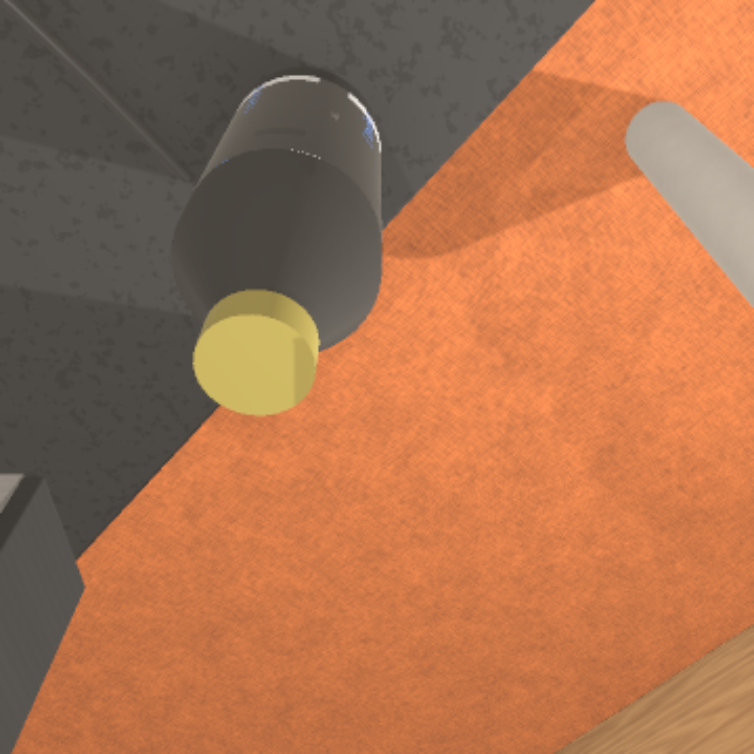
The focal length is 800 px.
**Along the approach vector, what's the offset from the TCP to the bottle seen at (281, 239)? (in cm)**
Approx. 13.7cm.

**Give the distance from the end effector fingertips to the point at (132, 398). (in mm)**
Approx. 368mm.

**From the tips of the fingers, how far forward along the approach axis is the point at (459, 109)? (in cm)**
Approx. 28.9cm.

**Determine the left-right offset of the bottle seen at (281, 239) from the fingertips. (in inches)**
Left 1.5in.

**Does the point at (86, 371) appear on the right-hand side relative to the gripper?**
No.

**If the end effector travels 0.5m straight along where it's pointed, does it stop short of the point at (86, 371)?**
No.

